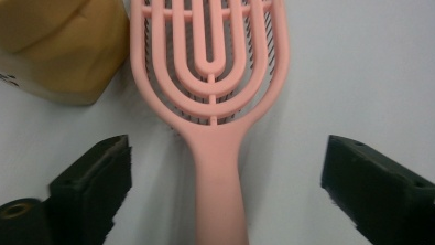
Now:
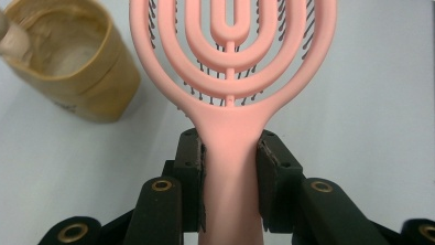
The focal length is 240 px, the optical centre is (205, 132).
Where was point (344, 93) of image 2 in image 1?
[426, 88]
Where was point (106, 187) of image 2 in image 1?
hidden
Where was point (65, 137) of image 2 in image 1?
[7, 123]
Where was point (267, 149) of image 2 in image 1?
on the gripper
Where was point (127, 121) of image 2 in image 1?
[109, 106]
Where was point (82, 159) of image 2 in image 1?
[34, 161]
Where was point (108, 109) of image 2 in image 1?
[78, 86]
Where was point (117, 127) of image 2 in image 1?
[93, 113]
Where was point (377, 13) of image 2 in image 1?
out of view
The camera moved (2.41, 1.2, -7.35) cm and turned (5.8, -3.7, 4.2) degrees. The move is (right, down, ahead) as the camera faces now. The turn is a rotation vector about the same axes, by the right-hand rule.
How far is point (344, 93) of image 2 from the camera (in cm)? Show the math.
Match in image 1: (426, 88)
Lens distortion: small
With the camera's turn undone = (426, 88) rotated by (-5.8, 3.7, -4.2) degrees = (449, 93)
Parallax in x = 449 - 344 = 105 px
Pixels from centre = 449 - 205 = 244 px
Depth = (focal length × move right - pixels from centre × move ahead) / parallax = (240 × 2.41 - 244 × (-7.35)) / 105 = (578.4 - (-1793.4)) / 105 = 2371.8 / 105 = 22.6 cm
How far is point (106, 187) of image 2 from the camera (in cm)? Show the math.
Match in image 1: hidden, so can't triangulate
Estimated depth ≈ 19.8 cm
